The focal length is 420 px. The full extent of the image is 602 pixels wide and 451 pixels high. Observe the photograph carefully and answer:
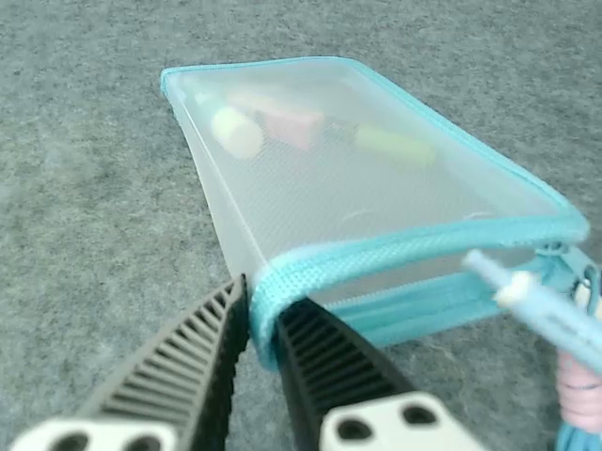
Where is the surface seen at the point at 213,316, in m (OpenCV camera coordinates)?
(-0.022, 0.022, 0.108)

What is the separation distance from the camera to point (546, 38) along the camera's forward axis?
0.311m

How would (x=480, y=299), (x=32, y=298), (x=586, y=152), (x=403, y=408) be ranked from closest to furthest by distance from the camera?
(x=403, y=408) → (x=480, y=299) → (x=32, y=298) → (x=586, y=152)

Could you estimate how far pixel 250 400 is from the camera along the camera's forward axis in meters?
0.178

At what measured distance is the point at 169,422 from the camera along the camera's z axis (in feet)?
0.248

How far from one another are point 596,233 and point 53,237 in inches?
11.32

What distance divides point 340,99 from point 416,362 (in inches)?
5.98

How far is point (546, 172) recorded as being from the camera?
0.253 meters

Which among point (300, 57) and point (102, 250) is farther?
point (300, 57)

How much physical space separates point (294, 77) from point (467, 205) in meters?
0.141

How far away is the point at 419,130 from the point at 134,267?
0.163 meters

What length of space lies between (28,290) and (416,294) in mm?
177

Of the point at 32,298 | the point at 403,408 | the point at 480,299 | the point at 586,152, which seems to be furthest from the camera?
the point at 586,152

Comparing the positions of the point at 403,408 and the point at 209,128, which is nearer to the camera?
the point at 403,408

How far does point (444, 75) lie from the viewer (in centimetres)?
29.0

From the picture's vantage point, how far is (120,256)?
0.689ft

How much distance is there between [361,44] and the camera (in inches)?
11.92

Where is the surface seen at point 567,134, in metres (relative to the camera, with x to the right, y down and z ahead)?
(0.167, -0.059, 0.265)

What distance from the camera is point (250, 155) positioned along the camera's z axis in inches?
8.28

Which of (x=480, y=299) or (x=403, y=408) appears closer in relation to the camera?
(x=403, y=408)

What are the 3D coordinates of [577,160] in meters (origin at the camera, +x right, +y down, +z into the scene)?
(0.167, -0.042, 0.257)

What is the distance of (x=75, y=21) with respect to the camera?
0.298 metres

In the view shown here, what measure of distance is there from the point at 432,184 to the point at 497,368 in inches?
3.39
